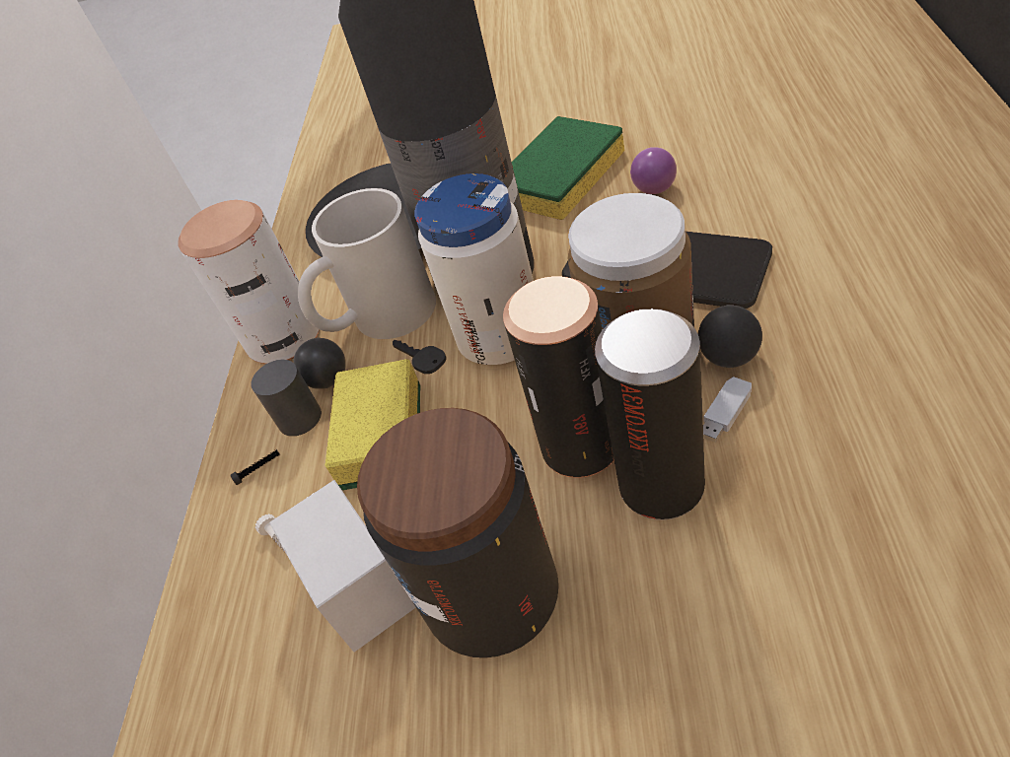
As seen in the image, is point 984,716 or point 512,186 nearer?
point 984,716

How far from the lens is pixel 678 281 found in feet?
1.636

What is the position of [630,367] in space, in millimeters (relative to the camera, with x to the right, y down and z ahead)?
(62, -6, 393)

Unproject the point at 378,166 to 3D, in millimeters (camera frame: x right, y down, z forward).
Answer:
(-128, -215, 801)

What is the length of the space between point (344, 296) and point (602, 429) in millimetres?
253

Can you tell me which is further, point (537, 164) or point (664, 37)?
point (664, 37)

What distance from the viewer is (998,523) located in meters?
0.439

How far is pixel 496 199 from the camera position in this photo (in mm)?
518

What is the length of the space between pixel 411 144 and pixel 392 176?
254 mm

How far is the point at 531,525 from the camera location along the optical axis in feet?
1.303

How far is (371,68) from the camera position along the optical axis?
1.670 ft

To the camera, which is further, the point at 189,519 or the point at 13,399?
the point at 13,399

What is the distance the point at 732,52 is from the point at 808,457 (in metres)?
0.524

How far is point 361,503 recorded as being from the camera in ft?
1.228

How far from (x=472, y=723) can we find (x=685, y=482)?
0.581 feet

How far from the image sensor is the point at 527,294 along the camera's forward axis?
0.444m

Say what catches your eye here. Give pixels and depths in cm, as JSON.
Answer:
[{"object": "mug", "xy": [369, 266], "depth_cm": 59.0}, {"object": "jar", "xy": [460, 530], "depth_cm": 35.5}]

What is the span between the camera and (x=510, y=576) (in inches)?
15.50
